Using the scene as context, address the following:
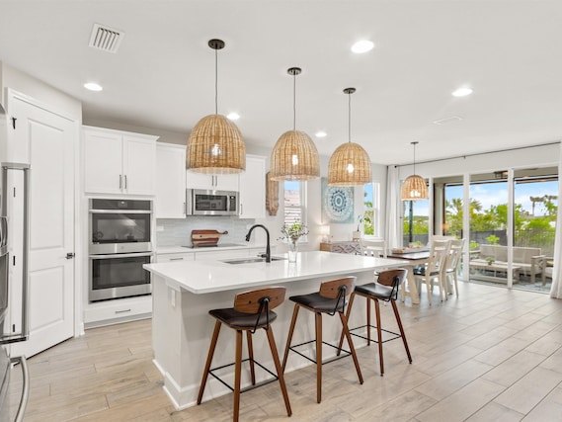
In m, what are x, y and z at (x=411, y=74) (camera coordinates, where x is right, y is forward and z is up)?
(1.18, 3.14, 1.23)

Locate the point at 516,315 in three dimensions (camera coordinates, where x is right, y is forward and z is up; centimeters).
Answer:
(317, 469, -141)

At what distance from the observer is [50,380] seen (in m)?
2.77

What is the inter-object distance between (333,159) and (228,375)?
2.06 metres

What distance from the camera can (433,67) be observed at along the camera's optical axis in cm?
299

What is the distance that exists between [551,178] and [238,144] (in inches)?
245

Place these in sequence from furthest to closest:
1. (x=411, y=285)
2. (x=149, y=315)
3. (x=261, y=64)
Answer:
(x=411, y=285), (x=149, y=315), (x=261, y=64)

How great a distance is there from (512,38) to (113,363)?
163 inches

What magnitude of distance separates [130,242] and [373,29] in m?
3.49

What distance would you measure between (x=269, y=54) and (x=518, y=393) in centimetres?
323

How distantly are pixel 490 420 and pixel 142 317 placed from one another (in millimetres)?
3781

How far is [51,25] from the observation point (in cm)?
234

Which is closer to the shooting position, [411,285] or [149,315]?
[149,315]

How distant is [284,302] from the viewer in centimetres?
298

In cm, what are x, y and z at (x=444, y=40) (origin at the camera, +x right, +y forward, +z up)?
(119, 253, 124)

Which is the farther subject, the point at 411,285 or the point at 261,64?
the point at 411,285

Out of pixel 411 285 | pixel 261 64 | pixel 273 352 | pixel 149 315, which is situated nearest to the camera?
pixel 273 352

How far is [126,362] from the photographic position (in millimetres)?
3111

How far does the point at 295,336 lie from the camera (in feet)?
10.0

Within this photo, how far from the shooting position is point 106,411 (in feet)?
7.68

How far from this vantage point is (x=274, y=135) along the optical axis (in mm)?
5542

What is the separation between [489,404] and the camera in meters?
2.47

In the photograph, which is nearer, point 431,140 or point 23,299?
point 23,299
